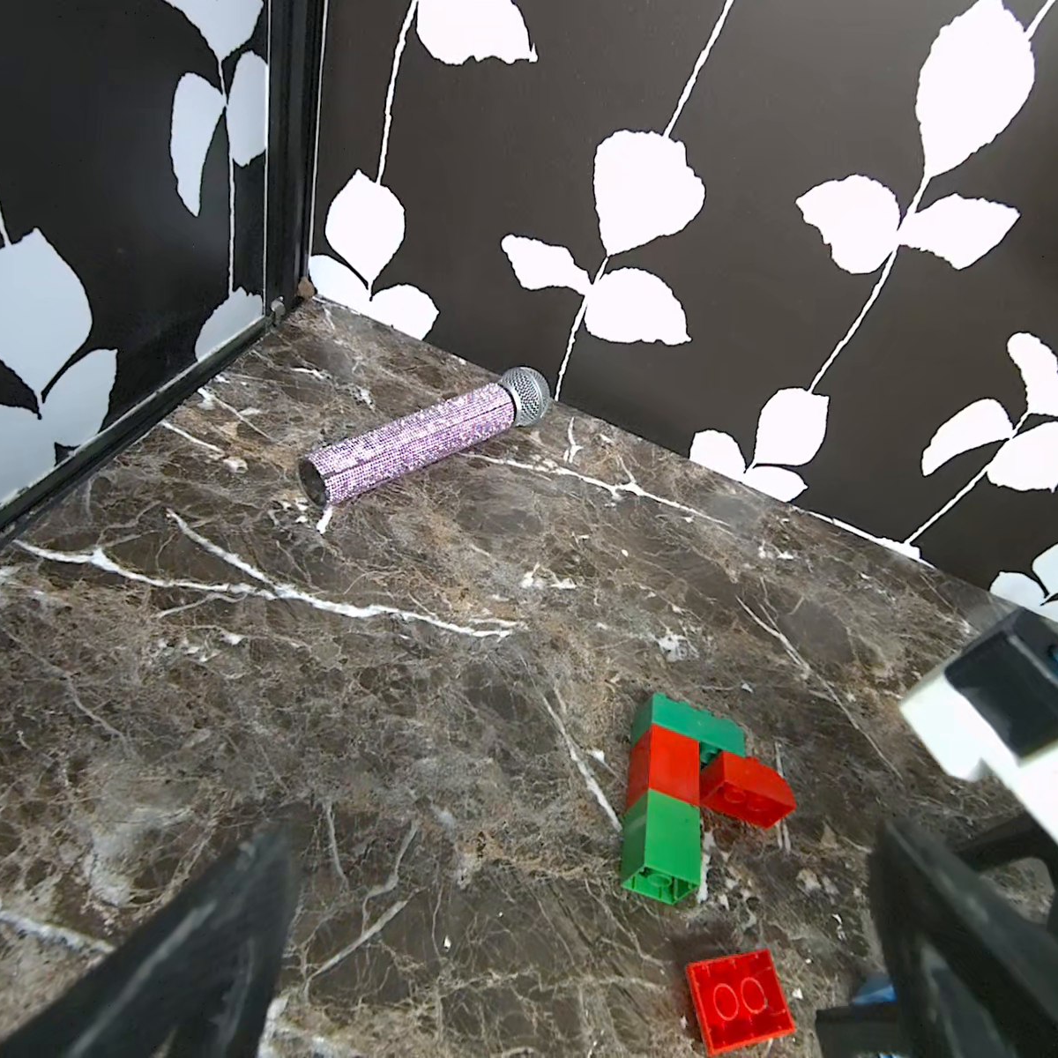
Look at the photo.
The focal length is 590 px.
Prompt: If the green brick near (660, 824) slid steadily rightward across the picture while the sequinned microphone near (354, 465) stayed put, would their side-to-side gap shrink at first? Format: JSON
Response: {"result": "no"}

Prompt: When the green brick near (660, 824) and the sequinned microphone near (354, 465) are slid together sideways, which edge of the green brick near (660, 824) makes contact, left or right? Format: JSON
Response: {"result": "left"}

